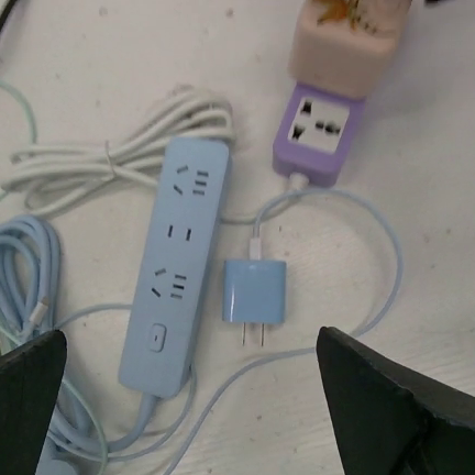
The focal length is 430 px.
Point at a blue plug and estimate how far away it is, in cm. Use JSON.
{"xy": [253, 291], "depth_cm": 28.3}
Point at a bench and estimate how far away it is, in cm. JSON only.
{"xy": [473, 195], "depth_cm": 29.7}
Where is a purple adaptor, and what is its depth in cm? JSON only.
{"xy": [319, 129], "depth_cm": 28.7}
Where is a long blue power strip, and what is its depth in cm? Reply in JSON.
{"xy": [176, 272], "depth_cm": 28.4}
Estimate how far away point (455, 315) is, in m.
0.29
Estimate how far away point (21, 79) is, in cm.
36.1
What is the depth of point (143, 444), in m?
0.30
